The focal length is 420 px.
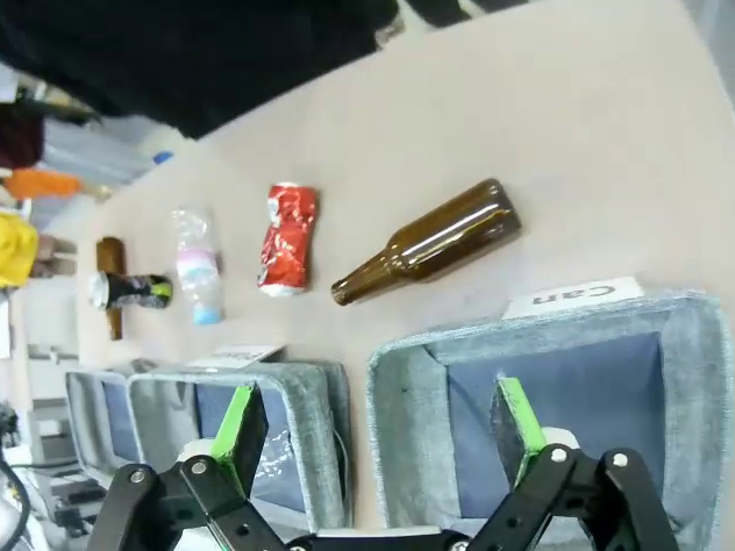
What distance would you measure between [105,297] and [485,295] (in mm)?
502

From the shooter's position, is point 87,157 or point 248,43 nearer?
point 248,43

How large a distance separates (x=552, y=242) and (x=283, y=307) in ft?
1.04

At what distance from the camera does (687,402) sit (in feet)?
0.86

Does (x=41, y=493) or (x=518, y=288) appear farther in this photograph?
(x=41, y=493)

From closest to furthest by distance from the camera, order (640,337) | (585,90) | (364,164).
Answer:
(640,337), (585,90), (364,164)

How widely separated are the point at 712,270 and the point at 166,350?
727 millimetres

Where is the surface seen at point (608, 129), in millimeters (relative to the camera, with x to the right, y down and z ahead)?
(225, -137, 331)

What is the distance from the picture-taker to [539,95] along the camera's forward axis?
1.203 ft

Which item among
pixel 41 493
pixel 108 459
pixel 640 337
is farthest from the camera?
pixel 41 493

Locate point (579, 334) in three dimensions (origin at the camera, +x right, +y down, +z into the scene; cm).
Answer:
(18.1, 4.9, 32.4)

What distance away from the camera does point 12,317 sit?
162.2 cm

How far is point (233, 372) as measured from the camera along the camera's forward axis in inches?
15.98

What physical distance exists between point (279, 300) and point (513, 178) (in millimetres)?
306

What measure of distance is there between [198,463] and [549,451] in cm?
8.7

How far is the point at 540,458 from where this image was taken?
3.51 inches

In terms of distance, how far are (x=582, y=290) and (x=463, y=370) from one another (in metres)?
0.13

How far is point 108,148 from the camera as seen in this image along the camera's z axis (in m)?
1.70

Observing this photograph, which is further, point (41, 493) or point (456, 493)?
point (41, 493)

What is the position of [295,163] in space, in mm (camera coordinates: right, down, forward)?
(-90, -142, 513)

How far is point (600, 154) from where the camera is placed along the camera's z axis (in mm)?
335

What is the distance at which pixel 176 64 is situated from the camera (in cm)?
48.8

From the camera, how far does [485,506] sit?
351 mm
